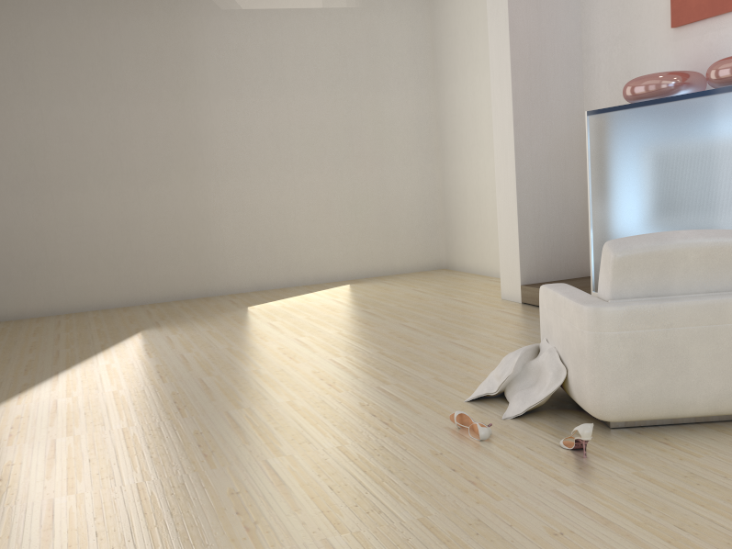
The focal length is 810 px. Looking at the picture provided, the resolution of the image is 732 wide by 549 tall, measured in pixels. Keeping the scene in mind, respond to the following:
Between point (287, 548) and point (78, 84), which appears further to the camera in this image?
point (78, 84)

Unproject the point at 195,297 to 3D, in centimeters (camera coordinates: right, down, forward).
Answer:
(-196, 27, 925)

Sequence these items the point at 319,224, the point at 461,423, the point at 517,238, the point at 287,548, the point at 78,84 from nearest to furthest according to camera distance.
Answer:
the point at 287,548 → the point at 461,423 → the point at 517,238 → the point at 78,84 → the point at 319,224

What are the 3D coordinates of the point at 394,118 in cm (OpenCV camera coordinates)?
(34, -187, 992)

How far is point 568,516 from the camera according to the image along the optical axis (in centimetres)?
280

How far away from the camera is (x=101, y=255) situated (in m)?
8.85

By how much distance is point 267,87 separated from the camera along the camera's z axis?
30.7 ft

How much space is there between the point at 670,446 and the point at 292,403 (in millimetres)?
1977

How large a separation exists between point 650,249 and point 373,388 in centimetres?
179

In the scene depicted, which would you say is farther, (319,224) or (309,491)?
(319,224)

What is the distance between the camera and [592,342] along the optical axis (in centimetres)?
357

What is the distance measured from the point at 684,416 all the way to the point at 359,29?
7.15 metres

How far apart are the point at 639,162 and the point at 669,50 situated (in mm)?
1163

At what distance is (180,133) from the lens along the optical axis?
9041 mm

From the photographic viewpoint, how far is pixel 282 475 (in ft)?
11.1

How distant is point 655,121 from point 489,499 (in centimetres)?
342

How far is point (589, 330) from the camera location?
141 inches

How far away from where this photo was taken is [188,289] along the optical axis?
9.22 meters

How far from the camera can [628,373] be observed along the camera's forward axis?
3551 mm

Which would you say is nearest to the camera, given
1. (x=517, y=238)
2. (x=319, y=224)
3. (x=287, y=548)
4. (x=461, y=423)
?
(x=287, y=548)

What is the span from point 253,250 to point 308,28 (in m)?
2.62

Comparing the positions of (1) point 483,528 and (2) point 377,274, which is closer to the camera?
(1) point 483,528

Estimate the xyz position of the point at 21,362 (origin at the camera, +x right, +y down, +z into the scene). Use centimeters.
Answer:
(-269, 68, 622)
